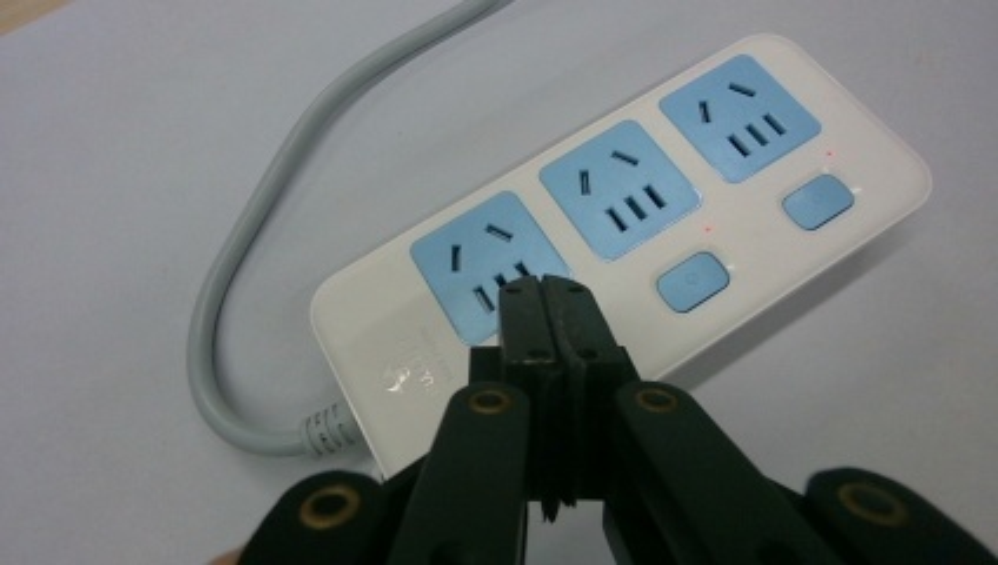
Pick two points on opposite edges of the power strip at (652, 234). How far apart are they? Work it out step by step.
True size ≈ 16.5 cm
Endpoints: (352, 408), (865, 111)
Size in the image = sqrt((865 - 352)^2 + (408 - 111)^2) = 593 px
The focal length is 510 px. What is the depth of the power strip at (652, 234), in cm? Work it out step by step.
Distance from the camera = focal length * true size / size in the image = 510 * 16.5 / 593 = 14.2 cm
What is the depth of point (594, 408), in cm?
7.8
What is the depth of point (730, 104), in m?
0.149
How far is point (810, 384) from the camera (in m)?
0.151
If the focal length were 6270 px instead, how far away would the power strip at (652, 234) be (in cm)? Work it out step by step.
Distance from the camera = focal length * true size / size in the image = 6270 * 16.5 / 593 = 174.5 cm
